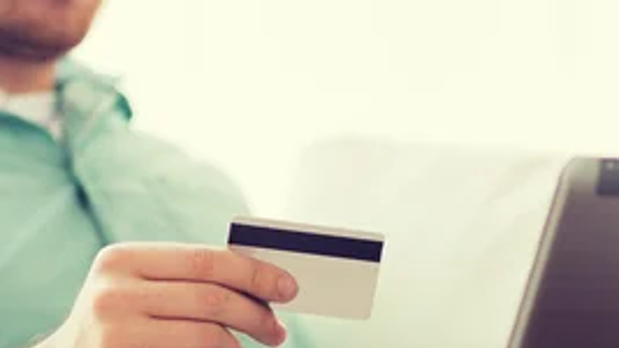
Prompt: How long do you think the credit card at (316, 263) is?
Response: 0.09 meters

